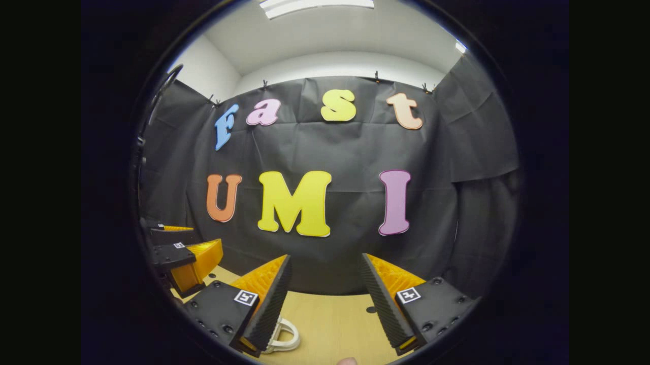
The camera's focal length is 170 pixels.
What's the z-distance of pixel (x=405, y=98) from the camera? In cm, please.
Approx. 70.4 cm
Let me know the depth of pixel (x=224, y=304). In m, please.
Approx. 0.054 m
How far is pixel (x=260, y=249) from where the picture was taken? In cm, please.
Approx. 79.3 cm
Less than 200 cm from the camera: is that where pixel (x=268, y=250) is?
Yes
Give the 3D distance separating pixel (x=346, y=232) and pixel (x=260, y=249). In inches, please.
Approx. 18.0 in
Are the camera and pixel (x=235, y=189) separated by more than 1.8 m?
No
